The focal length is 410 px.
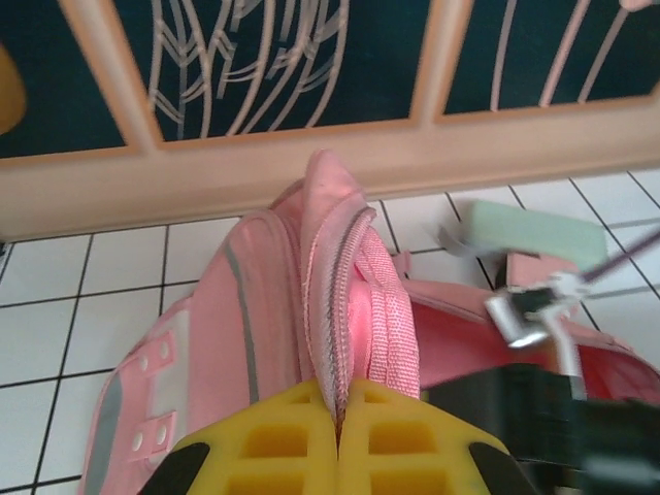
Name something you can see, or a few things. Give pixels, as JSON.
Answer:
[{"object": "bag", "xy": [277, 310]}]

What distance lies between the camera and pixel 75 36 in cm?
38.3

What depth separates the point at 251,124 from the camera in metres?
0.489

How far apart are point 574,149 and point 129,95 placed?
2.018 ft

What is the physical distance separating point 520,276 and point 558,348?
0.227 m

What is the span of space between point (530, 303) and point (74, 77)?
0.466m

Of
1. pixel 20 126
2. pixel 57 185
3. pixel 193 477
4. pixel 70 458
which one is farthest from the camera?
pixel 57 185

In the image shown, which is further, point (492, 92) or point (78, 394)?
point (492, 92)

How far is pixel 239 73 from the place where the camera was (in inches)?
17.31

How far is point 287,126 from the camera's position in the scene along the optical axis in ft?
1.642

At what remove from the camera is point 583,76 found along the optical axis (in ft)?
1.697

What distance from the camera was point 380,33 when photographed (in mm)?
431

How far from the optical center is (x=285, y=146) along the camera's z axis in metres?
0.524

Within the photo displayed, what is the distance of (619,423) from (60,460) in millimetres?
451

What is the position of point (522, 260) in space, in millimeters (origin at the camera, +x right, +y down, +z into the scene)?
(220, 12, 460)

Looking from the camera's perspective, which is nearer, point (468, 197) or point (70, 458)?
point (70, 458)

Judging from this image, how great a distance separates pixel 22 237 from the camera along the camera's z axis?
54.6 cm

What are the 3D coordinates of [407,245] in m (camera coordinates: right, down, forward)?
(0.106, -0.005, 0.542)
